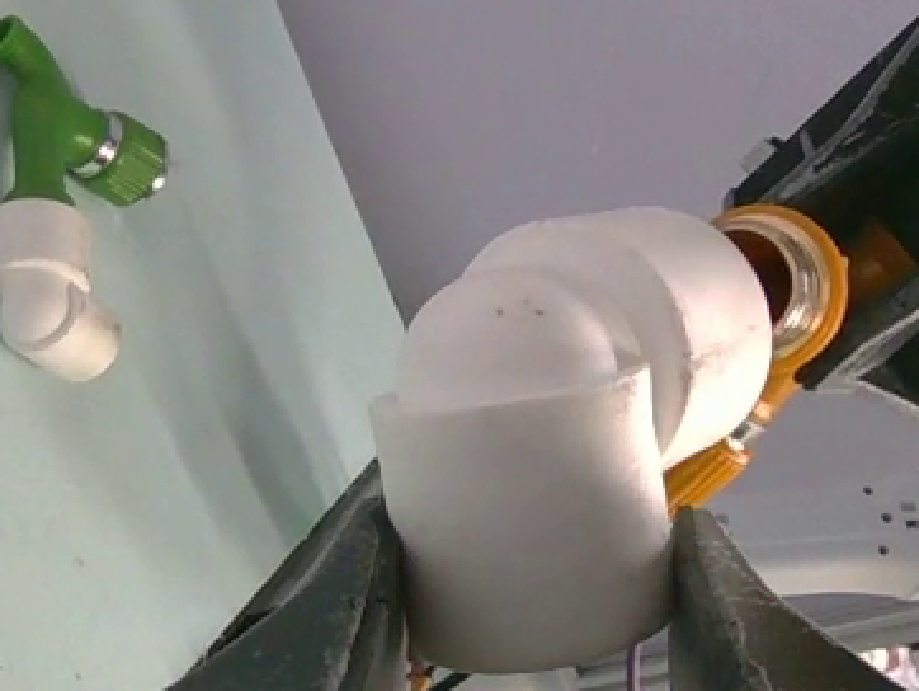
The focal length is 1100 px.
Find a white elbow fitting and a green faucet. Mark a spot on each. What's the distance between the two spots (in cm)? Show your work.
White elbow fitting: at (57, 323), depth ≈ 41.0 cm
Green faucet: at (79, 140), depth ≈ 45.8 cm
Difference across the image ≈ 8.1 cm
Depth difference = 45.8 − 41.0 = 4.8 cm
Straight-line distance = √(difference across the image² + depth difference²) = √(8.1² + 4.8²) = 9.4 cm
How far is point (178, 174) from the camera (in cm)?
57.6
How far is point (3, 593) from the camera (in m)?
0.39
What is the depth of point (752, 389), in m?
0.15
